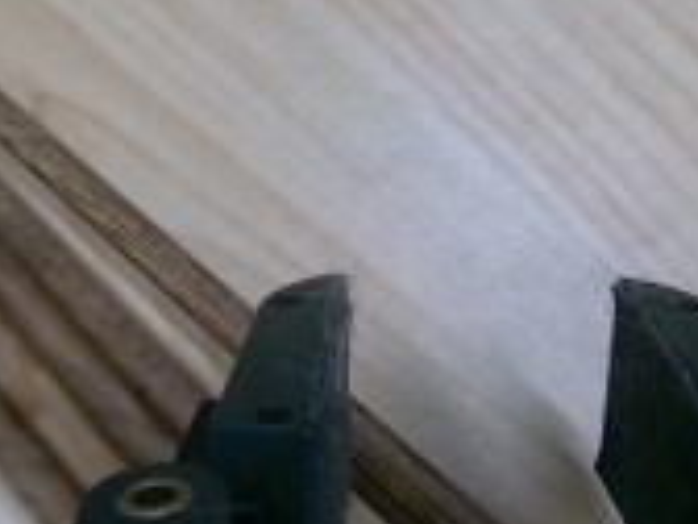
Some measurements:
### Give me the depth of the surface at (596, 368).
around 0.118 meters

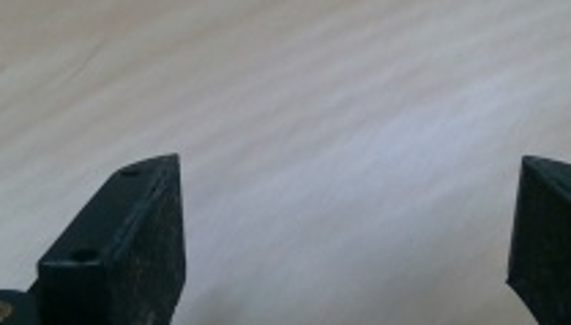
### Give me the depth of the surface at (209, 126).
around 0.161 meters

